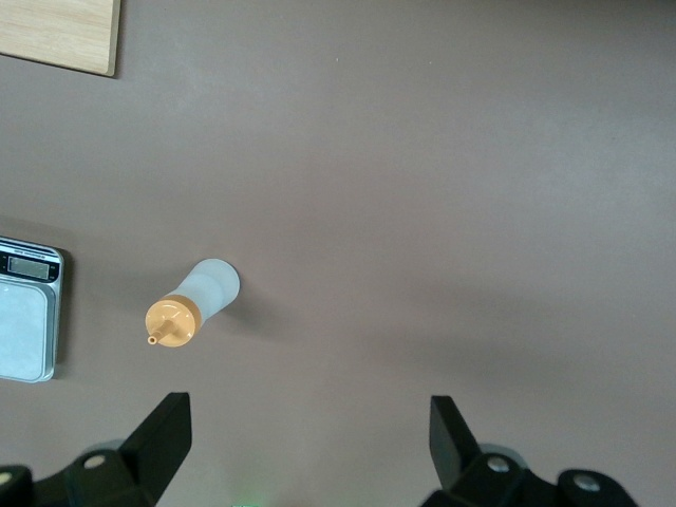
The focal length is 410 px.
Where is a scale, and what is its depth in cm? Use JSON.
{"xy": [32, 268], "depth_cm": 55.6}
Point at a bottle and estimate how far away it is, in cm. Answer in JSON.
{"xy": [174, 319], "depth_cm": 42.2}
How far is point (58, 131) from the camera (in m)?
0.539
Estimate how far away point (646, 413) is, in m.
0.615
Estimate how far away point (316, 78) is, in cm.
52.3
